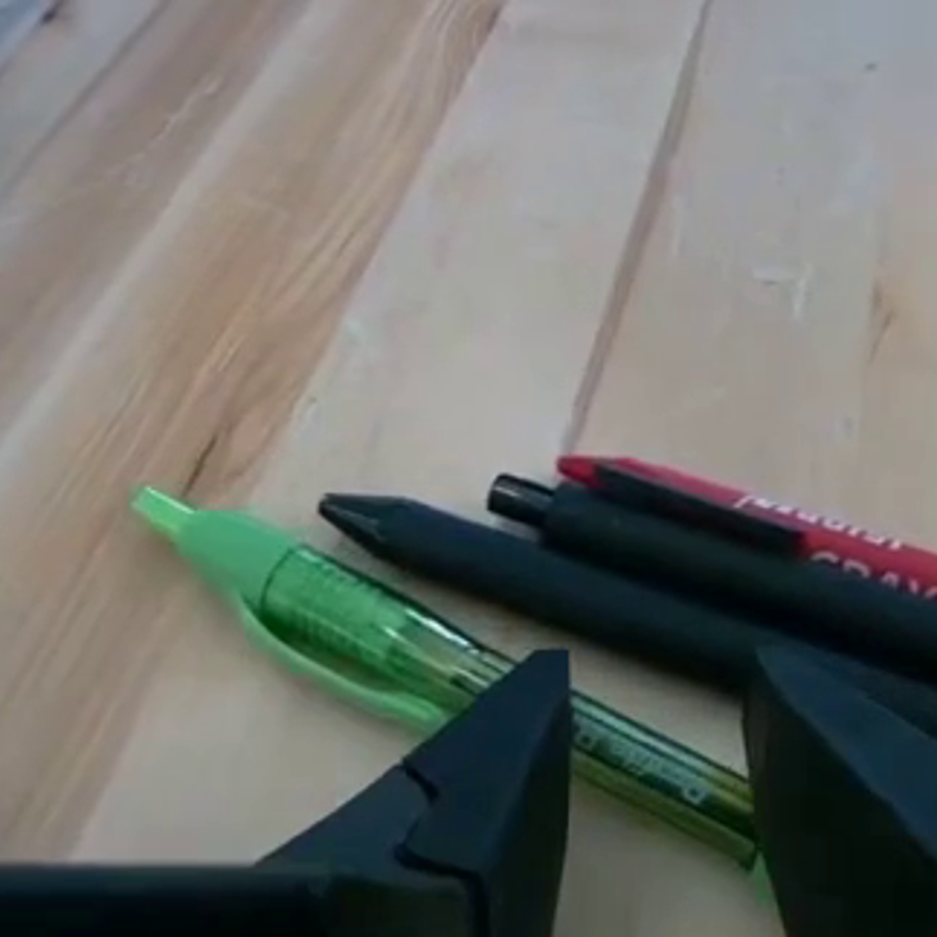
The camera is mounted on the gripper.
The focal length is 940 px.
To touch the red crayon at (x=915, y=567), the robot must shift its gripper 3 centimetres to the right, 1 centimetre up and 2 centimetres forward.
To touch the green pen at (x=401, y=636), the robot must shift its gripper 3 centimetres to the left, 0 centimetres up and 1 centimetre forward.
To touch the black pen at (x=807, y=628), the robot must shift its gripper 2 centimetres to the right, 0 centimetres up and 1 centimetre forward.
